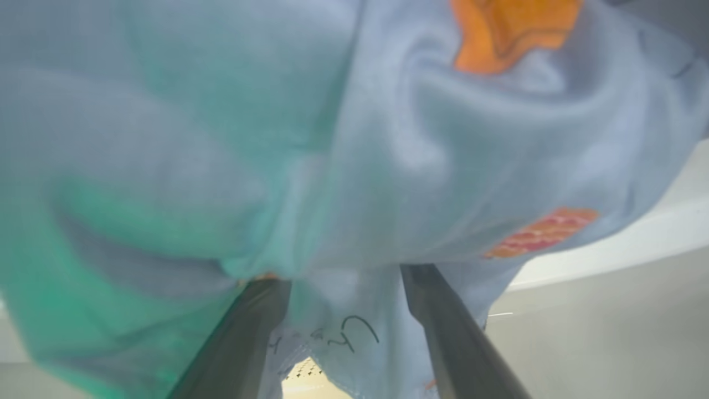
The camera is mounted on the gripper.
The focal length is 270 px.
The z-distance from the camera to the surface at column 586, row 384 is 36.7 centimetres.
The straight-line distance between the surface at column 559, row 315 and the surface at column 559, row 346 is 4.5 centimetres.
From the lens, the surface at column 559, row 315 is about 40.6 centimetres away.
